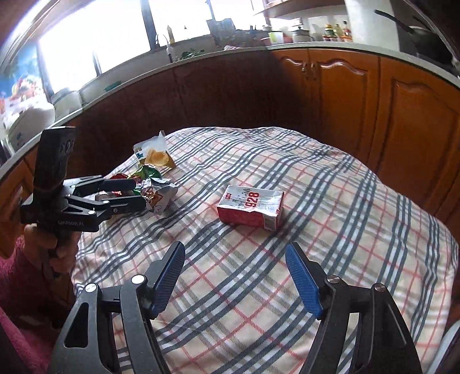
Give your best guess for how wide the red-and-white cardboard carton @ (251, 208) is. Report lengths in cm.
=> 5.4 cm
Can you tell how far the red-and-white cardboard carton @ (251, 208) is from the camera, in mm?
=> 230 mm
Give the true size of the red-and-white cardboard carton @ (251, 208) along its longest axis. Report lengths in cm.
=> 8.5 cm
